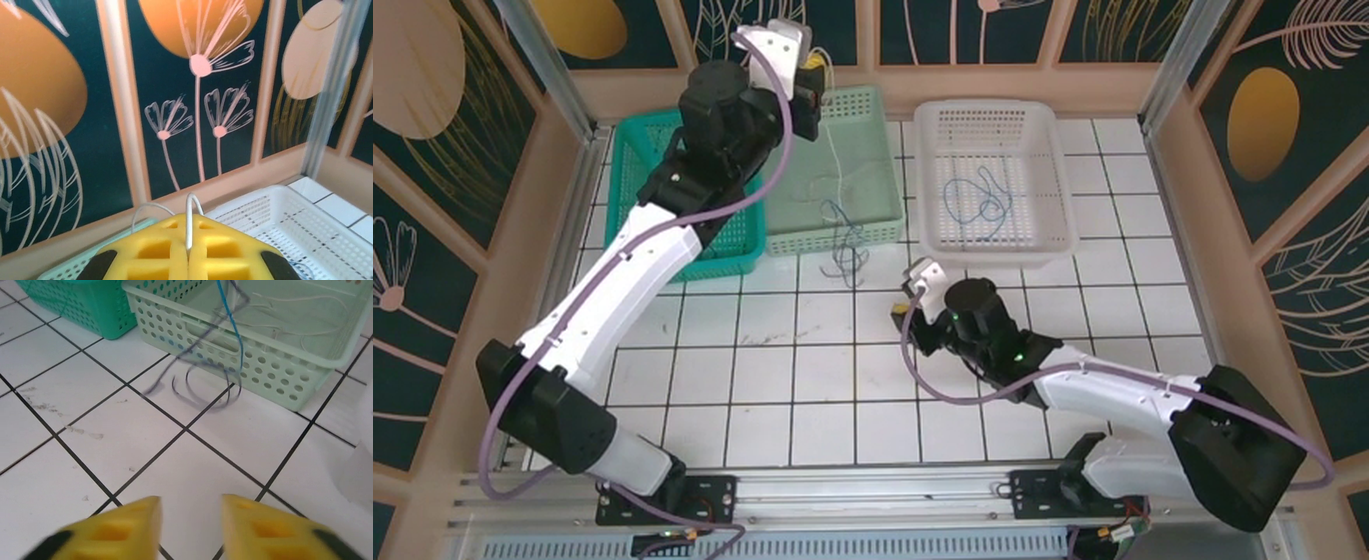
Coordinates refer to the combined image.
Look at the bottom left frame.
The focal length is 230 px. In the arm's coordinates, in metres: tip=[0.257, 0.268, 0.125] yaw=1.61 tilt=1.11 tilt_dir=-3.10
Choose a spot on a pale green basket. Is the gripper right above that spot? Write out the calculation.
Pale green basket: at (274, 372)
Where the gripper would land: (190, 551)
Offset right in the image ≈ 0.088 m
Offset up in the image ≈ 0.154 m
Image right, in the arm's axes = (cos(yaw), sin(yaw)) = (cos(1.61), sin(1.61)) = (-0.039, 0.999)
Image up, in the arm's axes = (-sin(yaw), cos(yaw)) = (-0.999, -0.039)
Move = offset right · image right + offset up · image up = 0.088 · (-0.039, 0.999) + 0.154 · (-0.999, -0.039) = (-0.157, 0.082) m
Target = tip + move = (0.257, 0.268) + (-0.157, 0.082) = (0.100, 0.350) m
Distance to move = √((-0.157)² + 0.082²) = 0.177 m
Lined up (within 0.02 m)? 0.177 ≥ 0.02, so no
